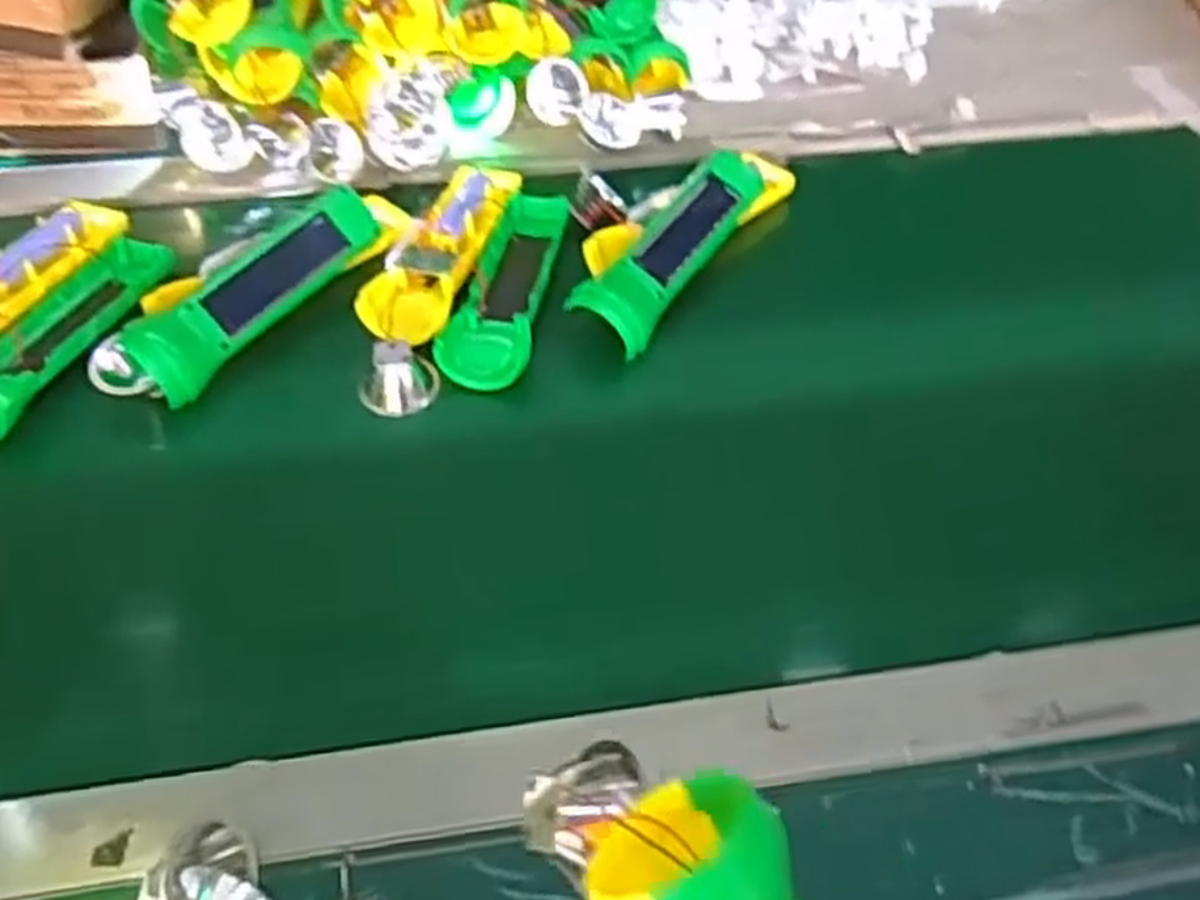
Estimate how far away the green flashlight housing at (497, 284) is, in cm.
63.1
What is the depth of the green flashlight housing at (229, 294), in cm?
60.3
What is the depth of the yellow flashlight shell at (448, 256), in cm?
64.4
